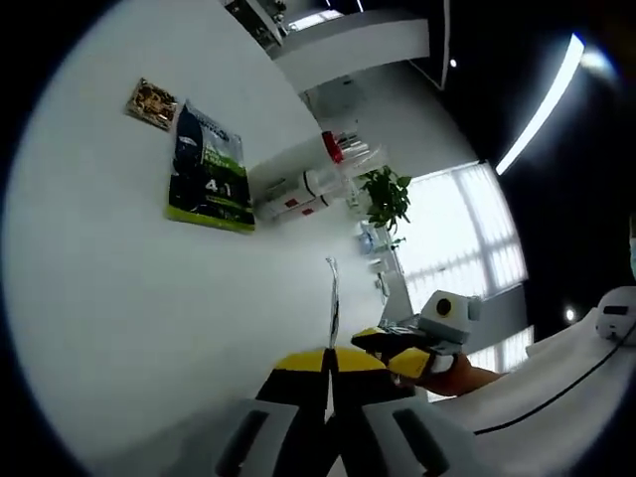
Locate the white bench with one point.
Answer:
(118, 297)

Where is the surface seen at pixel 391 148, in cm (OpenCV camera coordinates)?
(82.9, -133.8, 240.3)

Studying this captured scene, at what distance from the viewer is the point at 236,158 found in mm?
234

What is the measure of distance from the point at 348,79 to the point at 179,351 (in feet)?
12.365

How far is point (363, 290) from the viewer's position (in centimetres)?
76.4

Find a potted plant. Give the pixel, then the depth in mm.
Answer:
(387,195), 1020 mm

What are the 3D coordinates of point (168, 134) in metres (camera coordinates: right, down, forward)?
(-0.159, -0.118, 0.140)

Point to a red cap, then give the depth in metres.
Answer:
(332, 147), 0.221 metres

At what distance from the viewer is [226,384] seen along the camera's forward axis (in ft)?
0.450

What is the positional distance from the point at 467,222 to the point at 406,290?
3.744 feet

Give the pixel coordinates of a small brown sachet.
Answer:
(151,103)

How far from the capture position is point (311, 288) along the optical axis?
359 millimetres

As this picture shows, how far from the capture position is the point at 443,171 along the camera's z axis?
2.213m

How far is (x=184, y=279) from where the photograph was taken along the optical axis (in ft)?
0.460

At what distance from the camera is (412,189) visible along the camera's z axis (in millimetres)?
2365

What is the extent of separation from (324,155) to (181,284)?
0.196m

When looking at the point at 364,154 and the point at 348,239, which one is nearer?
the point at 364,154

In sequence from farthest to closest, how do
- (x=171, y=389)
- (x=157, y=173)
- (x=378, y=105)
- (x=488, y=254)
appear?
1. (x=378, y=105)
2. (x=488, y=254)
3. (x=157, y=173)
4. (x=171, y=389)

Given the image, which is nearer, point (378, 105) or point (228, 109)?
point (228, 109)

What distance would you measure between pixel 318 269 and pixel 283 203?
20.1 cm

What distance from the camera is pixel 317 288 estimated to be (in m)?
0.384
